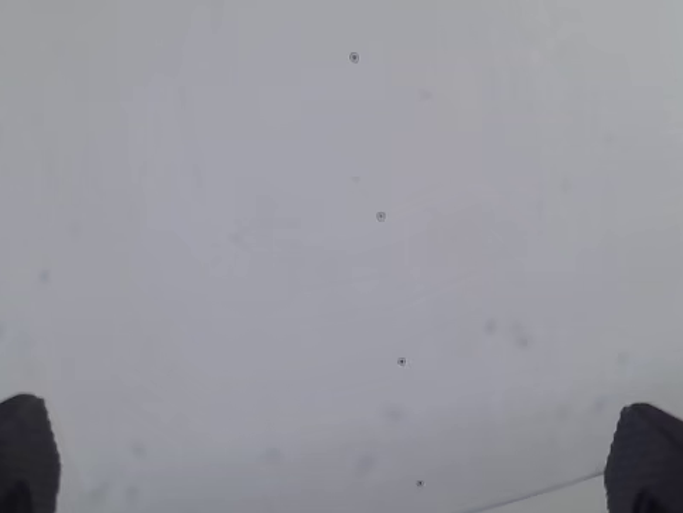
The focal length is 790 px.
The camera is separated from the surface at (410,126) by 71.1 centimeters.
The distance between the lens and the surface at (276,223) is 72.0 centimeters.
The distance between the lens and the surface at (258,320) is 74.2 centimeters.
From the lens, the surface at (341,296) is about 74.6 centimeters away.
